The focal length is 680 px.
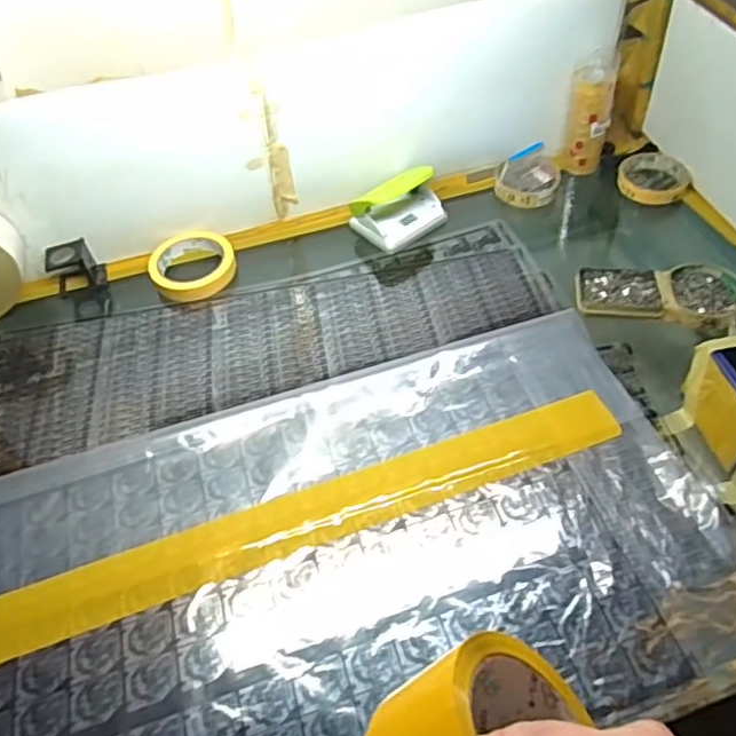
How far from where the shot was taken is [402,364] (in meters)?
0.689

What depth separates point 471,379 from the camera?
2.256ft

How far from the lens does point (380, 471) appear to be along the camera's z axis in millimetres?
629

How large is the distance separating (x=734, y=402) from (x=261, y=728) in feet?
1.476

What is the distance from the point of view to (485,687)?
1.106ft

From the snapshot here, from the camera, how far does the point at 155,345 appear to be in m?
0.752

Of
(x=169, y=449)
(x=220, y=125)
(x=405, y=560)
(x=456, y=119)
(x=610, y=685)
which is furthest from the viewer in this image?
(x=456, y=119)

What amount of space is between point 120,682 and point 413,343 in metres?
0.398

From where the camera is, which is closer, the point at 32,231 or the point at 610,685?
the point at 610,685

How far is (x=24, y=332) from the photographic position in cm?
78.5

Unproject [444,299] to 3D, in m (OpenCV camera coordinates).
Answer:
(0.087, -0.079, 0.768)

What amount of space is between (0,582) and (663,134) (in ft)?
3.006

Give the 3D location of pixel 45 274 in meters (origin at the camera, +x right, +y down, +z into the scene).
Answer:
(-0.382, -0.113, 0.810)

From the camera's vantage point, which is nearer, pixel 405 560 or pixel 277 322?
pixel 405 560

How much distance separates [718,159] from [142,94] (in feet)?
2.246

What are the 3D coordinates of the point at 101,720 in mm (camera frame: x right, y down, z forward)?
(-192, 252, 522)

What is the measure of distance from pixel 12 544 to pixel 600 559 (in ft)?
1.633

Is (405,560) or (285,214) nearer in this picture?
(405,560)

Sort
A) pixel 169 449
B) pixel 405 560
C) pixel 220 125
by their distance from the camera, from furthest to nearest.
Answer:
pixel 220 125
pixel 169 449
pixel 405 560

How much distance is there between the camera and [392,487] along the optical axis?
2.038 feet

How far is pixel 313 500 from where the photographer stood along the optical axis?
61.3 centimetres

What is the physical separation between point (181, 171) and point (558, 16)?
49.8cm

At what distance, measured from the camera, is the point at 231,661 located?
540 mm
